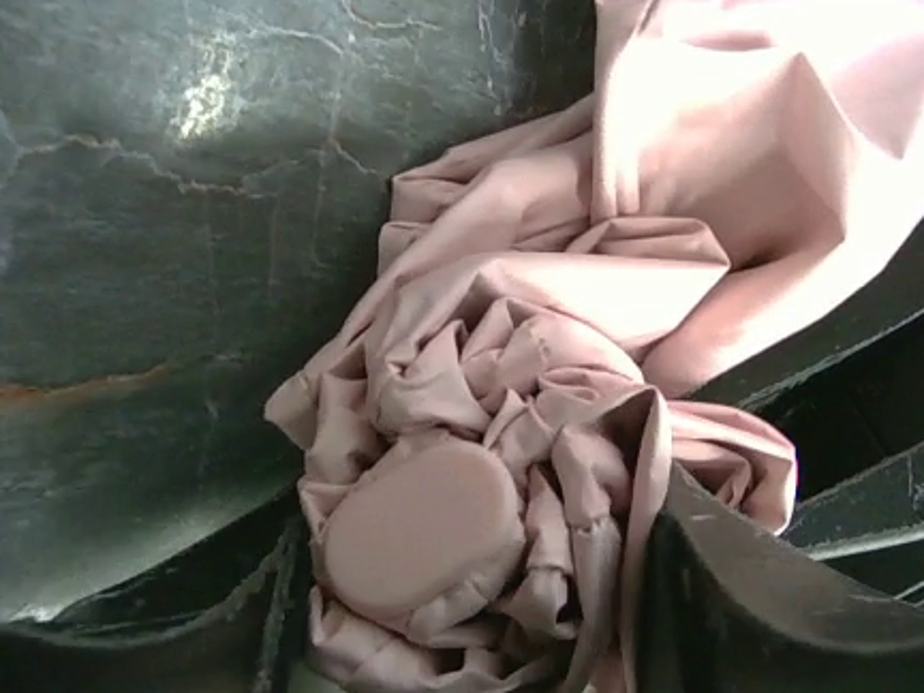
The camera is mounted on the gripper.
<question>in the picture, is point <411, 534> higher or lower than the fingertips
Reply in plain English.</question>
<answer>Point <411, 534> is lower in the picture.</answer>
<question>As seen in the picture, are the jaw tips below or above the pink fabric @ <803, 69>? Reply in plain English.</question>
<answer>In the picture, the jaw tips are below the pink fabric @ <803, 69>.</answer>
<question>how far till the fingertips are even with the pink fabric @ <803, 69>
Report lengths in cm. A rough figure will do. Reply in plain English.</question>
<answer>Measured along the approach axis, the fingertips are short of the pink fabric @ <803, 69> by 4 cm.</answer>
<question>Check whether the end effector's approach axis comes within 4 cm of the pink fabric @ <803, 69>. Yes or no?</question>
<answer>no</answer>
